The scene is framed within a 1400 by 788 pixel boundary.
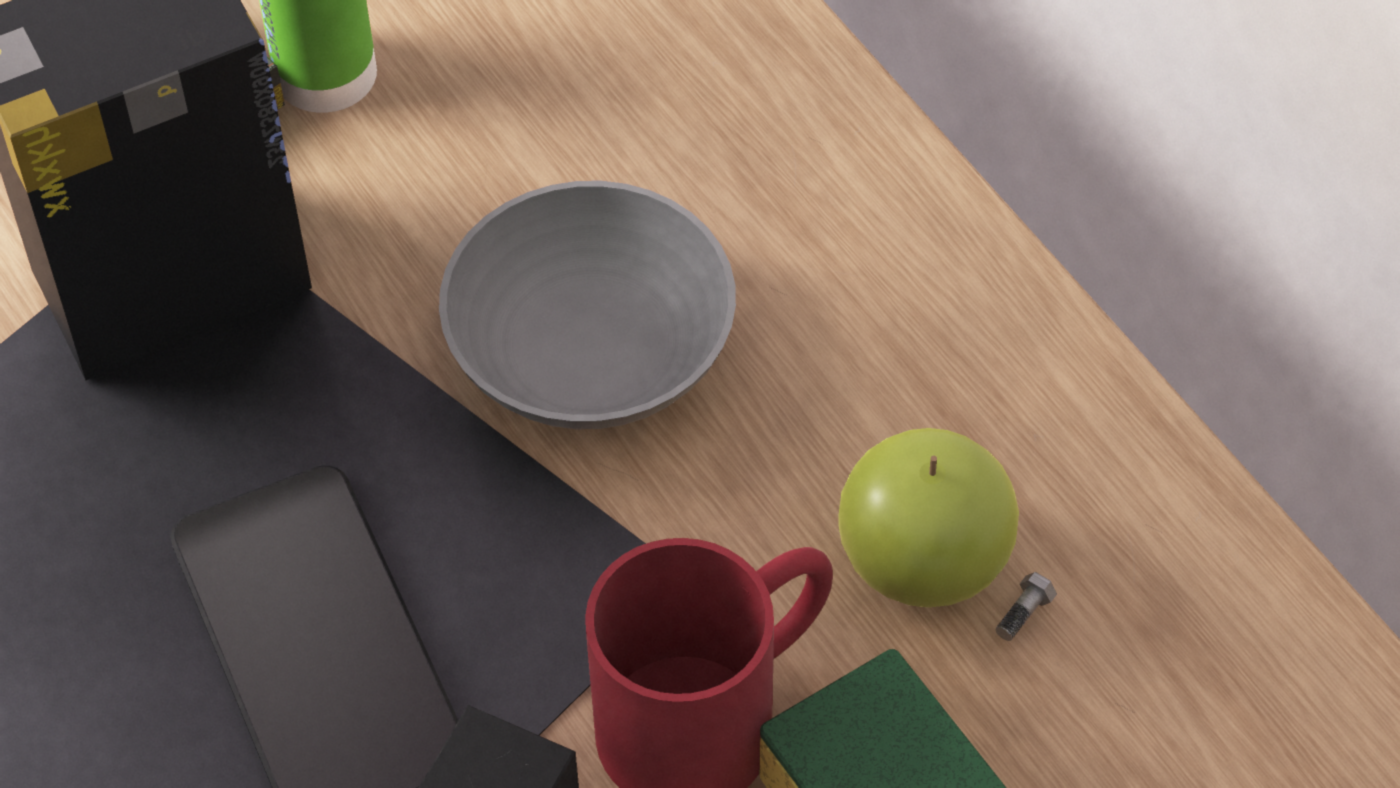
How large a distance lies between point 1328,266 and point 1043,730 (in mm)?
287

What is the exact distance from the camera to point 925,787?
1116 mm

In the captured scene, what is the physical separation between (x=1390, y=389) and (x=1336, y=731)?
0.745ft

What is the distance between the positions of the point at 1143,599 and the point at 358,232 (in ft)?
1.195

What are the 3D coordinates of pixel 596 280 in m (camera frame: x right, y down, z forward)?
(-0.043, -0.047, 1.289)

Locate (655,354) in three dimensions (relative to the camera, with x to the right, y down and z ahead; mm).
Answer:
(-18, -16, 1268)

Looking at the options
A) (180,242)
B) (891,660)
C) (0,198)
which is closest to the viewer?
(891,660)

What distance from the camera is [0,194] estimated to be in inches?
52.10

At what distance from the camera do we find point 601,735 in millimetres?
1144

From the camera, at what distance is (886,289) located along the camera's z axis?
1.290m

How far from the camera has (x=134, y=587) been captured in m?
1.212

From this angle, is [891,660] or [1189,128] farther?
[1189,128]

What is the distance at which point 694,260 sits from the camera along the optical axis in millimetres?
1272

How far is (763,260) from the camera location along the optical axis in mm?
1299

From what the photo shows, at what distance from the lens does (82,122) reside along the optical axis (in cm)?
114.8

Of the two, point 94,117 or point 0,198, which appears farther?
point 0,198

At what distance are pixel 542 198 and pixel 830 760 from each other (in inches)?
11.25
